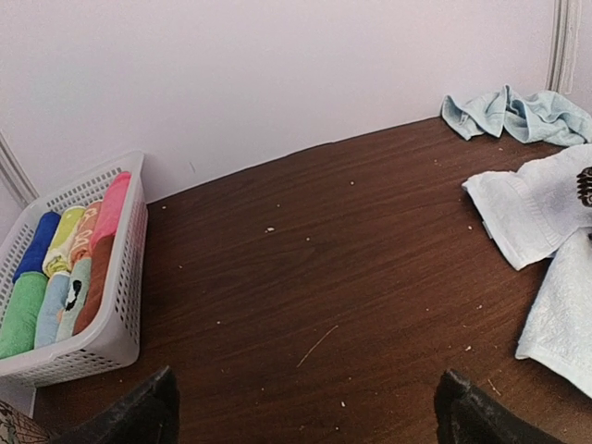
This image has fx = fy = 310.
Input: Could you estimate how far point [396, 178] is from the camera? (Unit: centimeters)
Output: Point [396, 178] lies at roughly 43.6 centimeters from the camera.
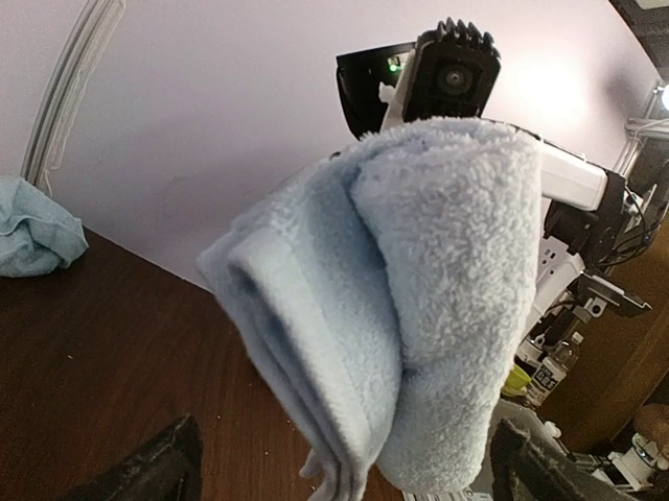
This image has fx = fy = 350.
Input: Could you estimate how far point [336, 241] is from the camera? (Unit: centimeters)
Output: Point [336, 241] lies at roughly 8.8 centimeters from the camera.
